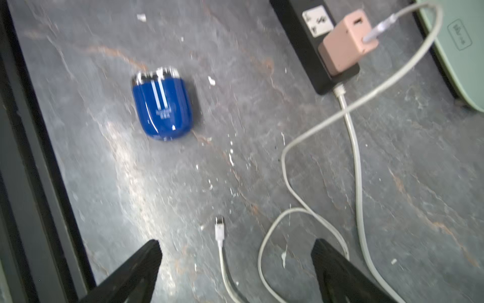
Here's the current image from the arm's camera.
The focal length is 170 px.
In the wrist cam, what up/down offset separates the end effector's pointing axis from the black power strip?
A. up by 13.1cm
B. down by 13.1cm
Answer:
A. up by 13.1cm
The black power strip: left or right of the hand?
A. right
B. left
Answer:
A. right
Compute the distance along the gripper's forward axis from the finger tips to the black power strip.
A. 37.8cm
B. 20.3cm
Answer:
B. 20.3cm
